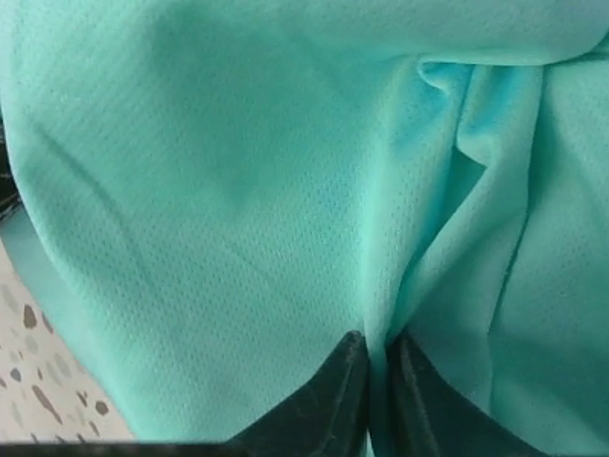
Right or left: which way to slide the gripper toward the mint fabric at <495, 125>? right
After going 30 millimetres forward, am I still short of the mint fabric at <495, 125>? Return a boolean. false
